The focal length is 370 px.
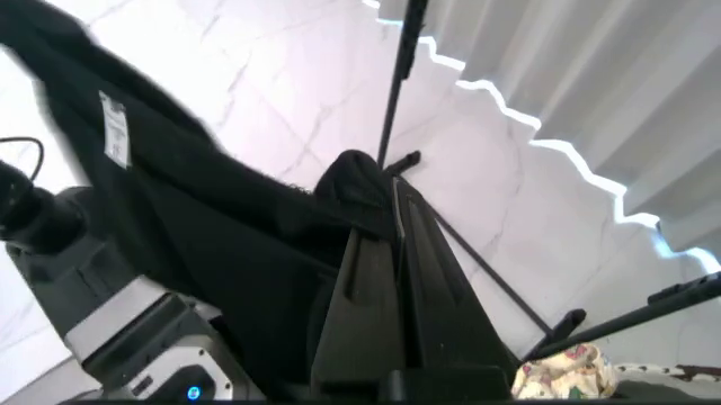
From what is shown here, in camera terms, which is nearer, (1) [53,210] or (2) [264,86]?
(1) [53,210]

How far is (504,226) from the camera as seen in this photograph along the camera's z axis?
122.9 centimetres

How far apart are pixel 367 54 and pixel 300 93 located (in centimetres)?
38.5

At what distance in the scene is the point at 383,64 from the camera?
1.588 meters

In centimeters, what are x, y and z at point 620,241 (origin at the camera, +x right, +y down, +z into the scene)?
(89.4, 12.7, 122.7)

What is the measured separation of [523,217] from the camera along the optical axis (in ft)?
4.106

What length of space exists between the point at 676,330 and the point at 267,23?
6.314ft

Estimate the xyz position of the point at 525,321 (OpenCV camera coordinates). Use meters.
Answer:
(0.495, 0.346, 1.067)

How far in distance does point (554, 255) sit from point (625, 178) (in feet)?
1.250

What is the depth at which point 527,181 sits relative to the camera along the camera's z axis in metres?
1.330

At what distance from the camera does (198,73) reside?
1.463 metres

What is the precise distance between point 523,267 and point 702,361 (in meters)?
0.551

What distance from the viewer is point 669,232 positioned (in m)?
1.191

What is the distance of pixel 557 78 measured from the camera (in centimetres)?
123.8

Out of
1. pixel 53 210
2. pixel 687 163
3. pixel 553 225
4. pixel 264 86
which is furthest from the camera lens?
pixel 264 86

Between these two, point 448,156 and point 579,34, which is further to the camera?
point 448,156

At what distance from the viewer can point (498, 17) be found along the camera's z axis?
1.286m

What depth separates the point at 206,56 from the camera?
152.1 centimetres

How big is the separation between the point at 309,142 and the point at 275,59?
18.73 inches

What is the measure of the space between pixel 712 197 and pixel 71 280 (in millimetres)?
1540

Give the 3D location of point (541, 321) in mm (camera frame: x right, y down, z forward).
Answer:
(541, 346, 1066)

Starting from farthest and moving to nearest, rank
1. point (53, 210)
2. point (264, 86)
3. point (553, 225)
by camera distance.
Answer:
point (264, 86) → point (553, 225) → point (53, 210)

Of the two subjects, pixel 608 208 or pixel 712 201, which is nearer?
pixel 712 201
